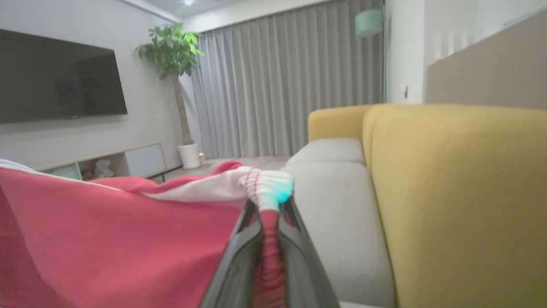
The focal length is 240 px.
(1) I want to know how far the dark television at pixel <49, 80> is from the camera. Report lengths in centimeters. Round it. Reply in plain English.
Solution: 210 cm from the camera.
(2) What is the depth value of the potted plant at pixel <173, 55>? Report lengths in centimeters. Round it. Reply in plain English.
Solution: The depth is 334 cm.
(3) What's the distance to point <53, 75> from the camera position? Report lengths in centimeters. Round it. Reply in plain English.
Solution: Estimated at 214 cm.
(4) So how far away from us is point <9, 265> in this picture? Report lengths in centimeters. Round it. Reply in plain English.
Solution: The camera is 18 cm from point <9, 265>.
